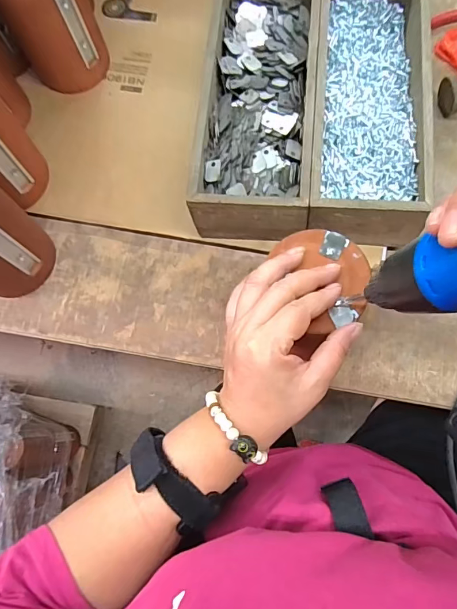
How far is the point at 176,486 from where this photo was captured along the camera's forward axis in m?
0.266

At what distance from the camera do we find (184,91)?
466 millimetres

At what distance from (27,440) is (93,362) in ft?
1.180

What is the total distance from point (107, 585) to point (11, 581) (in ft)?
0.176

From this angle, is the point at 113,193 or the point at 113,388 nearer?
the point at 113,193

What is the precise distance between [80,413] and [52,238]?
0.627 meters

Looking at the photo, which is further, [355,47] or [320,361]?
[355,47]

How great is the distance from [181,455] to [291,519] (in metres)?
0.091

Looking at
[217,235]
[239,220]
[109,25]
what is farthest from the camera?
[109,25]

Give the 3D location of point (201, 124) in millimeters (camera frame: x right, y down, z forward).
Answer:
(-21, -152, 378)

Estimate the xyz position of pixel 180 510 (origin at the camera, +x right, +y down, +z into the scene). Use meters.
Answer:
(-0.031, 0.136, 0.268)

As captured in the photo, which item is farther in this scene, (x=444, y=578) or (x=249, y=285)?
(x=249, y=285)

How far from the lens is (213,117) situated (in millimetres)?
399

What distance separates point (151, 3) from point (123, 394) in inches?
32.64

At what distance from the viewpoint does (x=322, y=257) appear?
0.988 ft

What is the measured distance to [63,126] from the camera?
0.472m

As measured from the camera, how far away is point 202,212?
1.207 ft

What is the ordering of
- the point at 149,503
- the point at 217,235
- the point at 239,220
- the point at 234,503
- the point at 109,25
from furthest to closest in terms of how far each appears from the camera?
the point at 109,25 > the point at 217,235 > the point at 239,220 > the point at 234,503 > the point at 149,503

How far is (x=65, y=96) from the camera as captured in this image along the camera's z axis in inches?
18.99

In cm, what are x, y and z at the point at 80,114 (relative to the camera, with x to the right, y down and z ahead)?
(-15.2, -19.5, 47.5)

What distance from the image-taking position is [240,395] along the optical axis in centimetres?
26.7

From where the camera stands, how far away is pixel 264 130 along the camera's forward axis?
1.291ft

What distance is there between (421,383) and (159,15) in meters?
0.490
